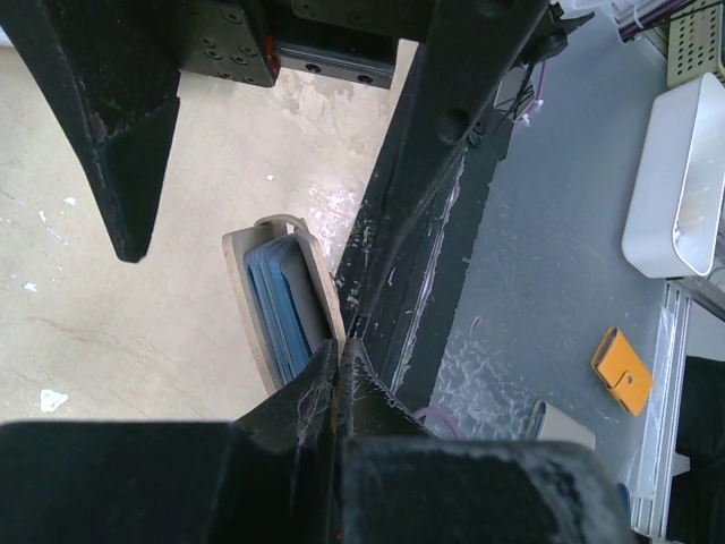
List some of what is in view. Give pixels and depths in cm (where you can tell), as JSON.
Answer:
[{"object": "black rail", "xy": [432, 192]}, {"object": "card holder", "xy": [239, 297], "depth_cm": 14.4}]

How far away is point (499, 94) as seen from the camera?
1.878ft

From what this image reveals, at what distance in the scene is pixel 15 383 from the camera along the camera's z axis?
315 millimetres

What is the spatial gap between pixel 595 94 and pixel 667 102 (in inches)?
5.92

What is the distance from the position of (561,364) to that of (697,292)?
1.197ft

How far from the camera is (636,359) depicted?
63.4 centimetres

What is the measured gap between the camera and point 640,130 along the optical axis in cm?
73.8

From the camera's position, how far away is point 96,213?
1.149ft

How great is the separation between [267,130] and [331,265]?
145 mm

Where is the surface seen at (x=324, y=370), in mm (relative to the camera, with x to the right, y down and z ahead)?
(-11, 24, 112)

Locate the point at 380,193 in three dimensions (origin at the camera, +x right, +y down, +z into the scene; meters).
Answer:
(0.013, -0.090, 0.483)

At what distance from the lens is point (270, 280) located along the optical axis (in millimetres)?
146

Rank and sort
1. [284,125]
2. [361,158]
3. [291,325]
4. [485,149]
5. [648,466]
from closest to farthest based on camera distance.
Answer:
[291,325] < [284,125] < [361,158] < [485,149] < [648,466]

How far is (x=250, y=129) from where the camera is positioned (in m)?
0.419

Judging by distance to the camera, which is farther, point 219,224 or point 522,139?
point 522,139

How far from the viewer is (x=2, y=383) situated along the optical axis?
31.1 cm

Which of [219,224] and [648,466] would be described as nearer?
[219,224]

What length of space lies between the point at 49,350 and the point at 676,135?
84.8 cm
